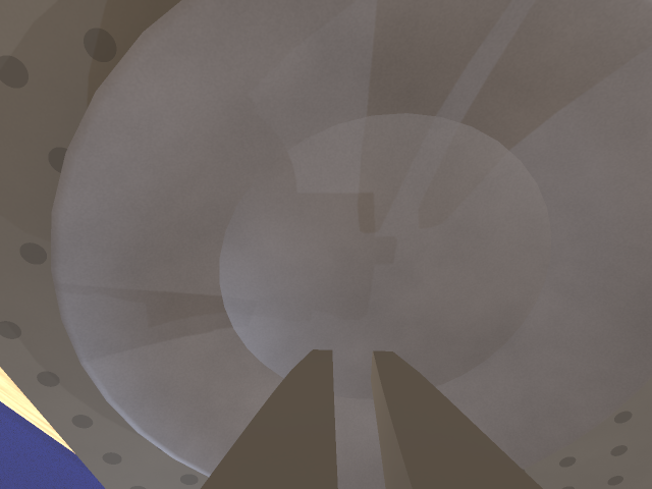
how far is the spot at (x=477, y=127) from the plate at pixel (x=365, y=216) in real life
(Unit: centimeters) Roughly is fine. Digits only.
5

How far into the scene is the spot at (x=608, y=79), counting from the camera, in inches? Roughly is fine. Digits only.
5

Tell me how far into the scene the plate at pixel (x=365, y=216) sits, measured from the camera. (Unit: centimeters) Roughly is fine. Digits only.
15

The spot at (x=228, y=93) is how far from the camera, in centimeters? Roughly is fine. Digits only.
12

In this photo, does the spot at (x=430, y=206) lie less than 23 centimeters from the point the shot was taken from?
yes

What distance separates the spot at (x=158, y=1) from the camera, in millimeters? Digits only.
120

